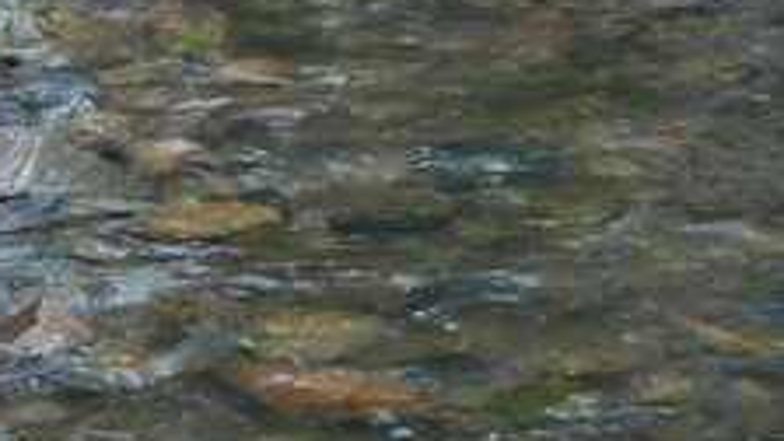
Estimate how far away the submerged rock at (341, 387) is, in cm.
878.3
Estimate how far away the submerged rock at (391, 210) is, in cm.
1011.4
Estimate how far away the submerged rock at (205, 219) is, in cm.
1012.7
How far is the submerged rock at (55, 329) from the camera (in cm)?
920.7
